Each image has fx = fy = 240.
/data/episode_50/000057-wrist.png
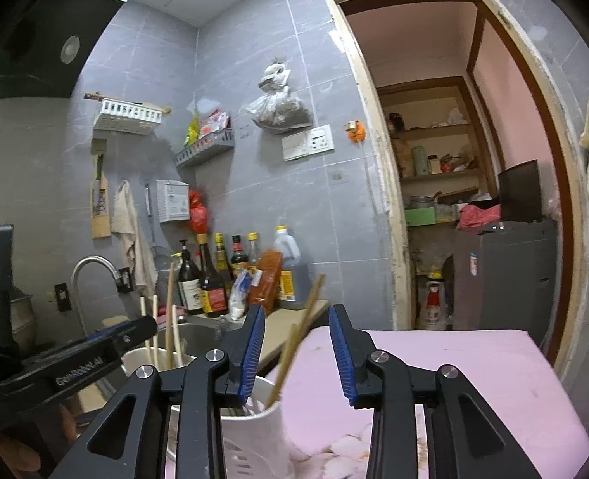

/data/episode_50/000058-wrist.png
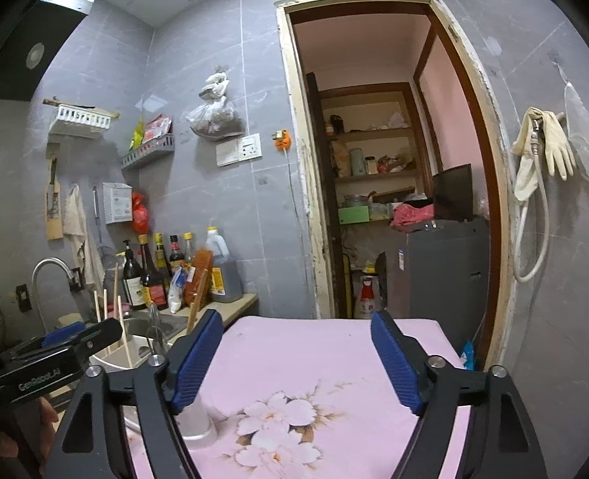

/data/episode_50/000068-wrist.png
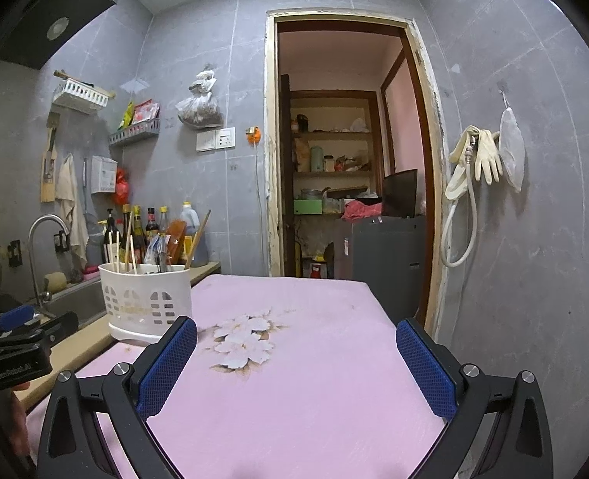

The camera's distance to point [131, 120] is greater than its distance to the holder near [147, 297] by 50.2 centimetres.
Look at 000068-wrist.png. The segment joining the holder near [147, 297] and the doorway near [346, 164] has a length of 209.4 centimetres.
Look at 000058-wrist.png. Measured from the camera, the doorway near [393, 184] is 186.1 centimetres away.
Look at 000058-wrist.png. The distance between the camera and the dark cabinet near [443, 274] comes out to 98.3 centimetres.
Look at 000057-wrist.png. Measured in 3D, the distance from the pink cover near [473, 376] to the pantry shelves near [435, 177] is 177.7 centimetres.
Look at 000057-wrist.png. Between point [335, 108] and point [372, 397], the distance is 77.4 centimetres.
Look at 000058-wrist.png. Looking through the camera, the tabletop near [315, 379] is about 32.2 centimetres away.
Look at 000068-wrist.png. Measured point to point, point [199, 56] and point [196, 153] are 53.0 centimetres apart.
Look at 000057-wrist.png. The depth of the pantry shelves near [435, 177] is 161.6 centimetres.
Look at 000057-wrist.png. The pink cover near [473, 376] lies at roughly 22.7 centimetres from the camera.
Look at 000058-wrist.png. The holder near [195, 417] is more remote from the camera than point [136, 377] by 13.7 centimetres.
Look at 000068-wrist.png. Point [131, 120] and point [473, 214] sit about 149.2 centimetres from each other.
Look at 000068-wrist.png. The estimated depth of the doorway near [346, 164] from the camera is 211.4 centimetres.
